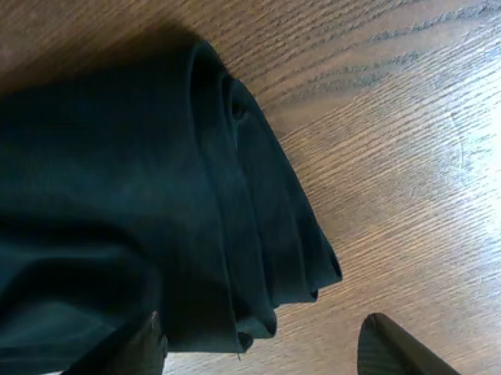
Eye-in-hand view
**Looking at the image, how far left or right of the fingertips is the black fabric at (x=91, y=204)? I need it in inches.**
2.8 to the left

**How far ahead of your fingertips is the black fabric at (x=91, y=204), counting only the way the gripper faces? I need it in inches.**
3.3

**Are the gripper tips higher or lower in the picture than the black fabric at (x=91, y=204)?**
lower

